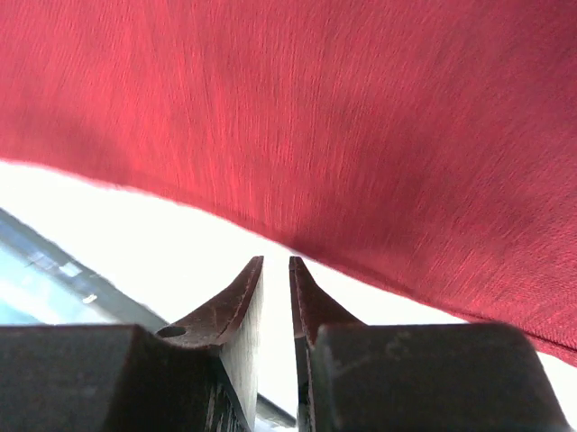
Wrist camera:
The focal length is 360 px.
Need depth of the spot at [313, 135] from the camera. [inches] ~4.2 in.
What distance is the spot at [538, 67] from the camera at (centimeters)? ~6.9 cm.
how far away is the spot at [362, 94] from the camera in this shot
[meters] ~0.090 m.
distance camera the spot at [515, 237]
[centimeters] ~10.1 cm.
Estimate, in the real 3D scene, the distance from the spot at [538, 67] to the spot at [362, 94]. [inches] ~1.5 in.
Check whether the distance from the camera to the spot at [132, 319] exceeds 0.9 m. Nope.
